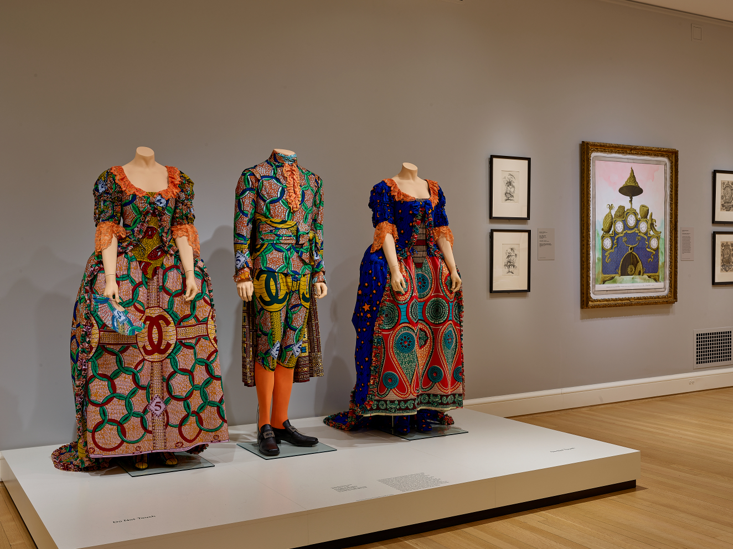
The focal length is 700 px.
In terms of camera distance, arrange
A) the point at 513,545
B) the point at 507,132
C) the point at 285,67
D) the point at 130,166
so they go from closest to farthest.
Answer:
the point at 513,545 → the point at 130,166 → the point at 285,67 → the point at 507,132

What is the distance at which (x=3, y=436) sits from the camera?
3.86 m

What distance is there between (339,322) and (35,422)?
1972 mm

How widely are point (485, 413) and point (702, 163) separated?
3418mm

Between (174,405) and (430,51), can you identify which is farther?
(430,51)

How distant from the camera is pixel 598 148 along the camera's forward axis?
581cm

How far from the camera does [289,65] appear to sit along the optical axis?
4.61 metres

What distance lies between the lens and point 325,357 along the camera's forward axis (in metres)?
4.81

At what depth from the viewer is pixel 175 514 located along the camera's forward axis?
2.75 metres

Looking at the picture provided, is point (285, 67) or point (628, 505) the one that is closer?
point (628, 505)

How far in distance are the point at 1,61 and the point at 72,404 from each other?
1.95 meters

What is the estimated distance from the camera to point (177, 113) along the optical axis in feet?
14.0

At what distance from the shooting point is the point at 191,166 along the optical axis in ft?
14.2

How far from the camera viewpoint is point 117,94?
411 cm

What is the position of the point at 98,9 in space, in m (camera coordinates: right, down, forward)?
(-1.55, -1.54, 4.06)

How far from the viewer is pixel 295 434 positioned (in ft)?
12.5

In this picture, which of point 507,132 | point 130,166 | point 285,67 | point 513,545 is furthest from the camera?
point 507,132

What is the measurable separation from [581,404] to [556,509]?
252 cm

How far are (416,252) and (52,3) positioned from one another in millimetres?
2496

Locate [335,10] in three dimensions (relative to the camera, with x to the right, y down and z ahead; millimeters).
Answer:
(-212, -1796, 4766)

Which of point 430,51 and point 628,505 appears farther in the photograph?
point 430,51

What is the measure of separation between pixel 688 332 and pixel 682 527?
3702 millimetres

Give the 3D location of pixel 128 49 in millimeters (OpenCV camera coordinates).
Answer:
(-1401, -1327, 4137)
